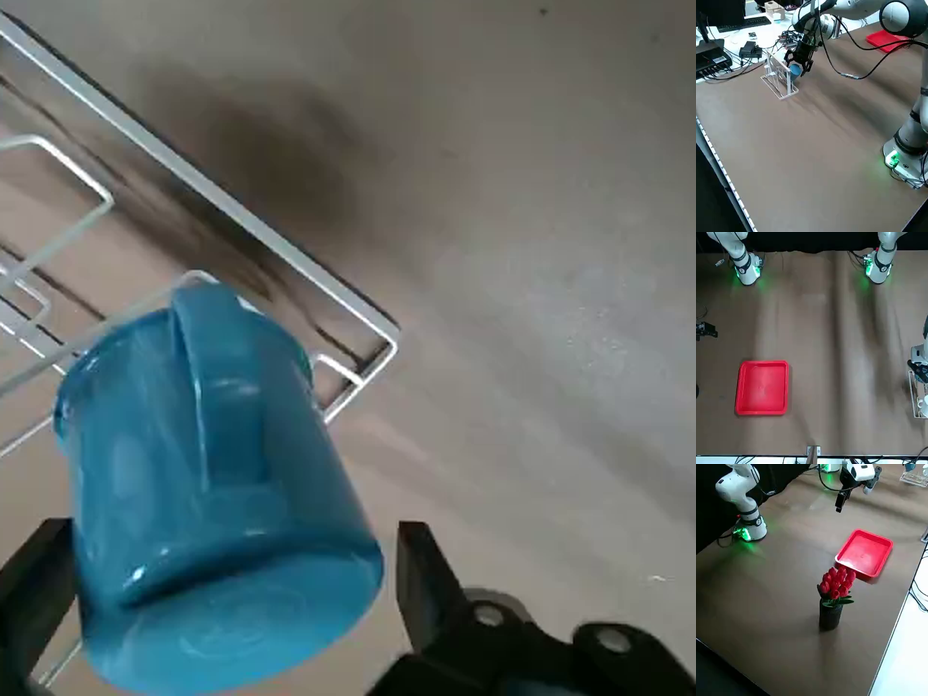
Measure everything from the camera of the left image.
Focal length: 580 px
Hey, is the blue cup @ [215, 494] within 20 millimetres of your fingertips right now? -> No.
